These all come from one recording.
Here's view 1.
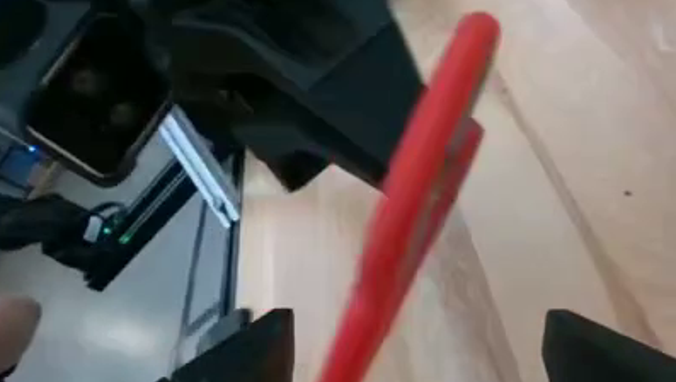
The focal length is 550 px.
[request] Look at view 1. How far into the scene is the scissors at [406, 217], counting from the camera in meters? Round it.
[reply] Roughly 0.11 m from the viewpoint.
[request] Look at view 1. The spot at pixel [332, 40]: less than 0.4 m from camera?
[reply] yes
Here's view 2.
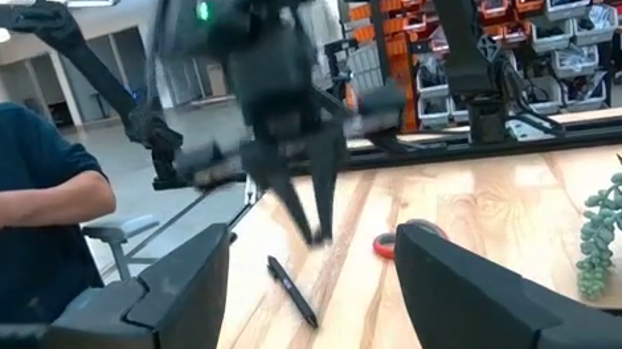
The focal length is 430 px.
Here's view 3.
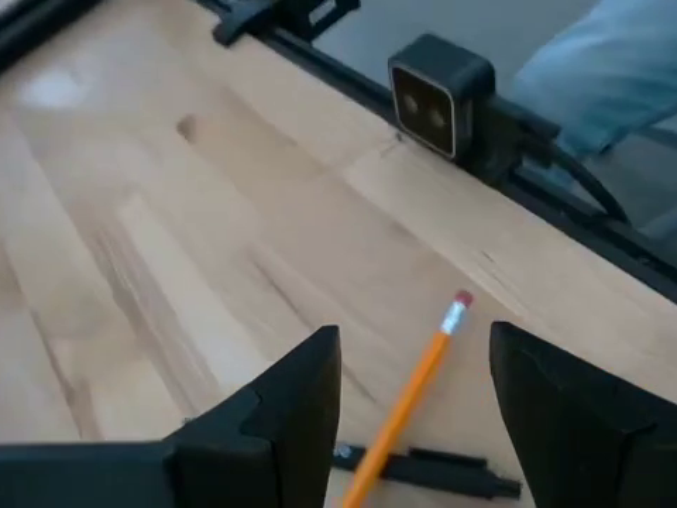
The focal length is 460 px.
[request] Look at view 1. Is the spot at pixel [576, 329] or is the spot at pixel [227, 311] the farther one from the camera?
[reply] The spot at pixel [227, 311] lies farther out.
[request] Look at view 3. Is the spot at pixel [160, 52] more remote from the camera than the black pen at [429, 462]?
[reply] yes
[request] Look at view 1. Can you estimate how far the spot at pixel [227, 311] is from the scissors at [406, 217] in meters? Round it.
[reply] It's about 0.30 m.
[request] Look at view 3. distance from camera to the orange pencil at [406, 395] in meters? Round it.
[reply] Estimated at 0.18 m.
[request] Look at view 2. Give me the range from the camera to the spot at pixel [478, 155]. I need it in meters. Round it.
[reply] It's about 0.67 m away.
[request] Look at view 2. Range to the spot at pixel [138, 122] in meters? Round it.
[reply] The camera is 0.77 m from the spot at pixel [138, 122].
